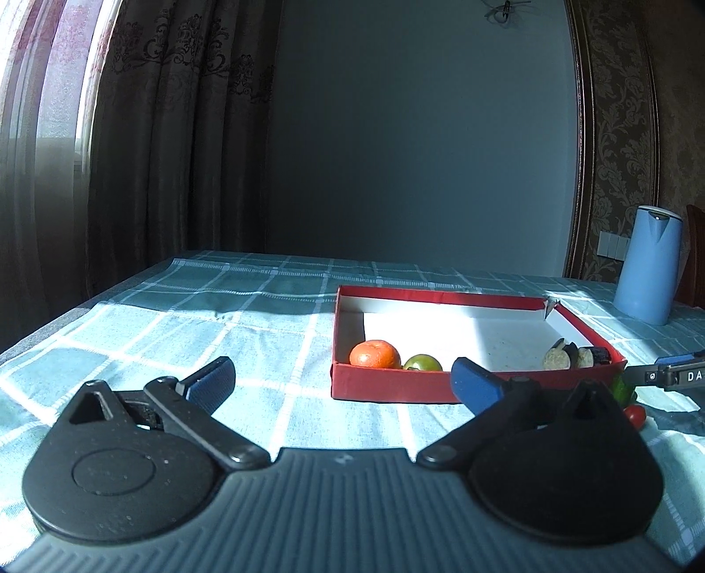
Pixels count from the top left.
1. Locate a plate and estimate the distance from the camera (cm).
Plate not visible.
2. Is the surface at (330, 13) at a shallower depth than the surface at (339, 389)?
No.
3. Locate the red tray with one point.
(397, 390)
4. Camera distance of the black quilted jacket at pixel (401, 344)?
Not found.
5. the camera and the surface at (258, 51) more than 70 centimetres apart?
Yes.
